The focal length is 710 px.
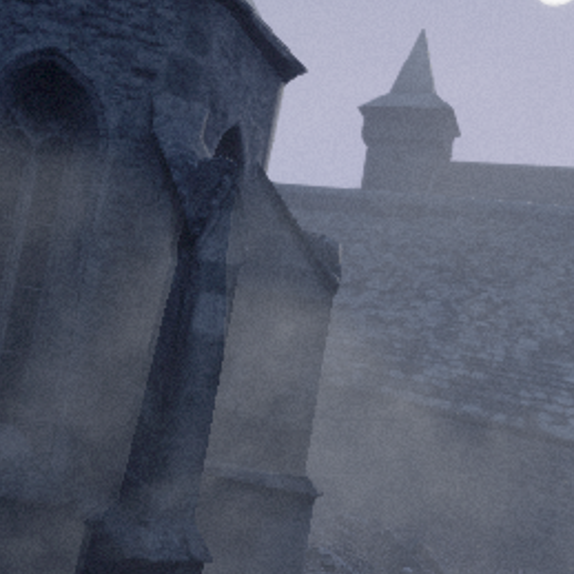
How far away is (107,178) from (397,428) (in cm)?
1334

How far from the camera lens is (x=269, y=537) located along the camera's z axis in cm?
913

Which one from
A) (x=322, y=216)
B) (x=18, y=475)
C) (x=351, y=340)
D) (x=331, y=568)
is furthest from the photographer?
(x=322, y=216)

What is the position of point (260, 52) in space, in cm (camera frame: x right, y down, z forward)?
(-35, -287, 852)

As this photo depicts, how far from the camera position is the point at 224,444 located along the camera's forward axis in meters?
9.16

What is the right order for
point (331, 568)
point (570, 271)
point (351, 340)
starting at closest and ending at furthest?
point (331, 568)
point (351, 340)
point (570, 271)

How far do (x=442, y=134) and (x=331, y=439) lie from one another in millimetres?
21569

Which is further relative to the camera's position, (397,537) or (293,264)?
(397,537)

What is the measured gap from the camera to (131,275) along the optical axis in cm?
654

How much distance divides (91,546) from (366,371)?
1344 centimetres

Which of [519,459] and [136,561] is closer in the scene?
[136,561]

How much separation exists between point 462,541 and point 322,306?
9.40 metres

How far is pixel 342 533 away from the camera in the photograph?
15099 millimetres

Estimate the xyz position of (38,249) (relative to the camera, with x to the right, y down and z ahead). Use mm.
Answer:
(-2488, -377, 6763)

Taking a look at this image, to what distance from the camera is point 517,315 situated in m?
20.3

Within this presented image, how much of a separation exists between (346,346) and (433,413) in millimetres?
2810

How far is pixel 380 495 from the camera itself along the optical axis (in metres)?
18.4

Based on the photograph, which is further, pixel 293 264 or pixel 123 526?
pixel 293 264

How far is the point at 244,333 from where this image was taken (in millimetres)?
9223

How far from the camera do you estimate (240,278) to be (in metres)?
9.23

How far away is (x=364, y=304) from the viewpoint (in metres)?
21.1

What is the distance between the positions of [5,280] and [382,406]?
1322 cm

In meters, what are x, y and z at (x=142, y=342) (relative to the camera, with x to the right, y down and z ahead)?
(-1.30, 0.48, 6.24)
